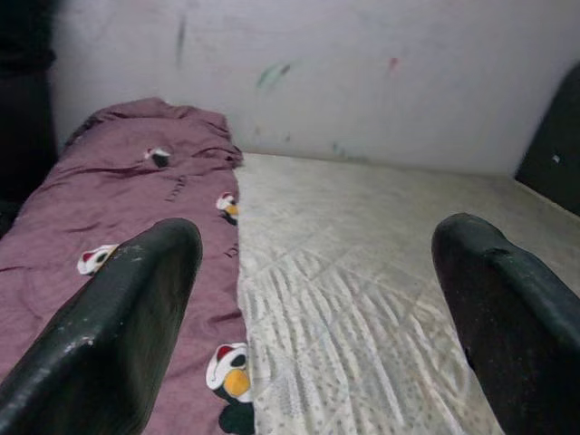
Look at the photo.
Report the depth value at the spot at pixel (x=246, y=159). Answer in a sentence.
From the viewpoint of this photo, the spot at pixel (x=246, y=159) is 1266 millimetres away.
the spot at pixel (x=190, y=245) vs the spot at pixel (x=403, y=221), which is further away
Answer in a sentence.
For the spot at pixel (x=190, y=245) versus the spot at pixel (x=403, y=221), the deeper object is the spot at pixel (x=403, y=221).
Give me the direct distance from the spot at pixel (x=190, y=245) to the spot at pixel (x=246, y=159). Answer in a sentence.
The spot at pixel (x=190, y=245) and the spot at pixel (x=246, y=159) sit about 1195 millimetres from each other.
i need the depth for the spot at pixel (x=127, y=293)
Answer in a sentence.
Along the camera's viewing axis, the spot at pixel (x=127, y=293) is 64 millimetres out.
the spot at pixel (x=372, y=288) further than 1100 millimetres from cam
True or false?
false
the spot at pixel (x=23, y=227) or the spot at pixel (x=275, y=82) nearer to camera
Answer in a sentence.
Between the spot at pixel (x=23, y=227) and the spot at pixel (x=275, y=82), the one that comes first in depth is the spot at pixel (x=23, y=227).
I'm wondering how far the spot at pixel (x=372, y=288) is from the spot at pixel (x=403, y=221). Answer in a sentence.
distance from the spot at pixel (x=403, y=221) to the spot at pixel (x=372, y=288) is roughly 362 millimetres
